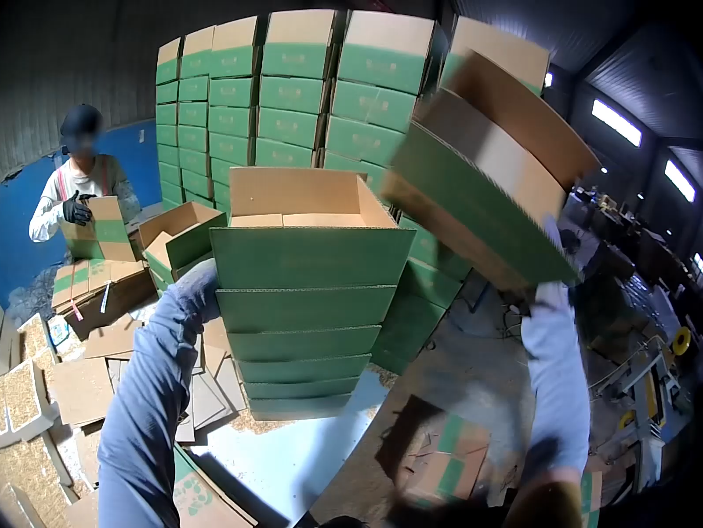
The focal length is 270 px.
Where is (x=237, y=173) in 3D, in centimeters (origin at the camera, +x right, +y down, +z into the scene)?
(-19.2, -15.4, 41.2)

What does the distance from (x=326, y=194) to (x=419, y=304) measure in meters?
0.402

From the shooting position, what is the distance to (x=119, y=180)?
810 millimetres

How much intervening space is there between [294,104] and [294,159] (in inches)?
5.74

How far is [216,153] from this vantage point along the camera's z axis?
742mm

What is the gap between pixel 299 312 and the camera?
0.369 metres

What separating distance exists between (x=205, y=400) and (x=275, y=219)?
53.9 centimetres

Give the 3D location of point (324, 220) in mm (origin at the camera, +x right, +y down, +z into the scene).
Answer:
(-48, -78, 482)

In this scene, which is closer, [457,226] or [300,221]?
[457,226]

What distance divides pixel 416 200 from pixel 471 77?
7.78 inches

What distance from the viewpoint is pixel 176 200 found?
95.9cm

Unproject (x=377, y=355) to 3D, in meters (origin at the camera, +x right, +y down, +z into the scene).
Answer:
(0.085, 0.290, 0.820)

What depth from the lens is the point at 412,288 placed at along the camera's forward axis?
2.275 feet

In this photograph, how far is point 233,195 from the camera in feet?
1.415

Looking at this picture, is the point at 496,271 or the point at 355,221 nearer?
the point at 496,271

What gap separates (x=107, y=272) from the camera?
689mm

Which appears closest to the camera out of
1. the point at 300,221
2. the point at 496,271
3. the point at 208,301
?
the point at 208,301

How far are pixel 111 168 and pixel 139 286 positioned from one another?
22.53 inches

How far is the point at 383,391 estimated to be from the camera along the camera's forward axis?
2.574 ft

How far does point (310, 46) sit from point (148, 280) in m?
0.904

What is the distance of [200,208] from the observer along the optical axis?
33.57 inches

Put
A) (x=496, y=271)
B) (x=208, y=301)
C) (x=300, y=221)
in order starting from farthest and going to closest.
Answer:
(x=300, y=221) > (x=496, y=271) > (x=208, y=301)
